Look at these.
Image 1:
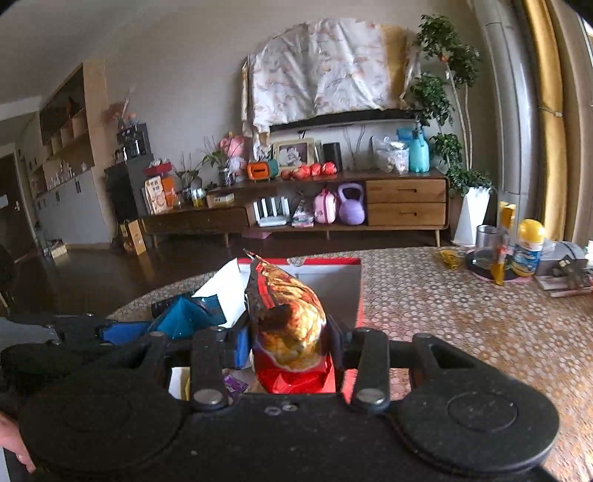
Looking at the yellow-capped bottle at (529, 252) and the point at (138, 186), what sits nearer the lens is the yellow-capped bottle at (529, 252).
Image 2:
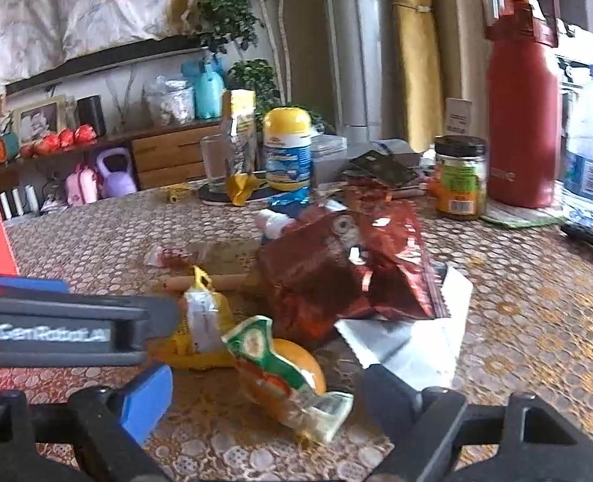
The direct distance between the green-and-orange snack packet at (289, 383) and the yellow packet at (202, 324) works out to 7.8 cm.
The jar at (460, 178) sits 39.9 cm from the camera.
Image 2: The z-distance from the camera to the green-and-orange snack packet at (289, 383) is 16.4 cm.
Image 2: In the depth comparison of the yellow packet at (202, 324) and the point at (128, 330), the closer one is the point at (128, 330).
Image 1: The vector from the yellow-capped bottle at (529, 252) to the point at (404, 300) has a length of 27.7 cm.
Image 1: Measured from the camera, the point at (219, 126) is 203.5 cm away.
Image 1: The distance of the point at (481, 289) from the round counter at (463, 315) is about 9.6 cm.
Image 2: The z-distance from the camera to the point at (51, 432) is 7.3 cm.
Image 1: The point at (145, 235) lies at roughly 238.2 cm from the camera.
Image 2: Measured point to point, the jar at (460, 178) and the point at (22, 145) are 200.9 cm apart.
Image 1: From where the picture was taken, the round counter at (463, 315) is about 37.3 cm away.
